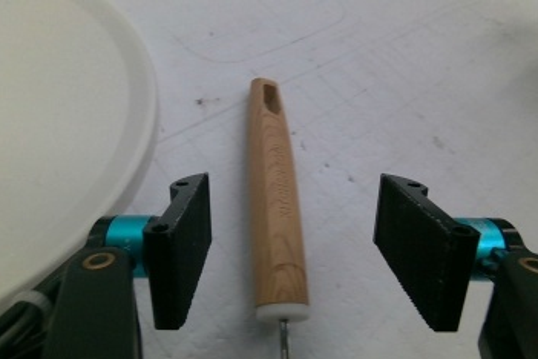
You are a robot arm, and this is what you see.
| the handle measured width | 2.1cm. |
